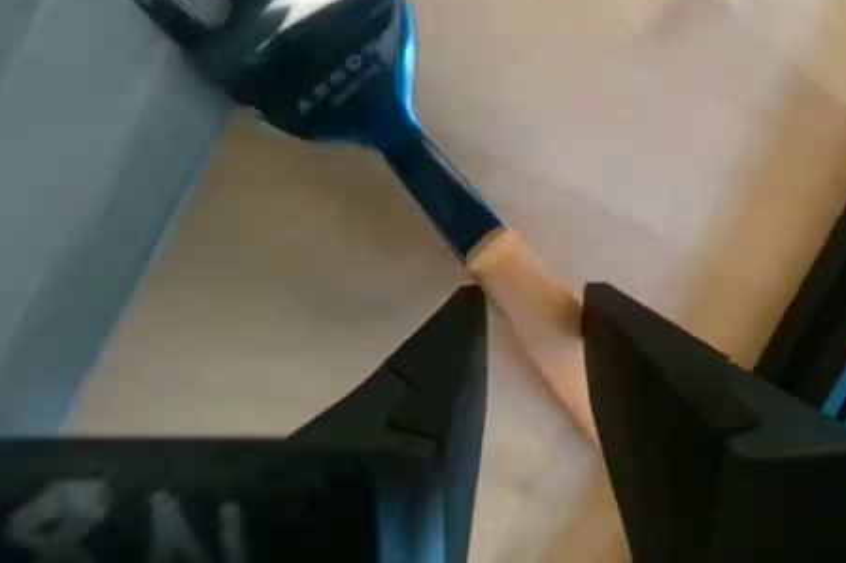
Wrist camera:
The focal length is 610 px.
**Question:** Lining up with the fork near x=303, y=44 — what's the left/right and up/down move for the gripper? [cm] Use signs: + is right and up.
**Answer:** (-3.4, +5.0)

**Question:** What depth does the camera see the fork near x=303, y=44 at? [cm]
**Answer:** 8.0

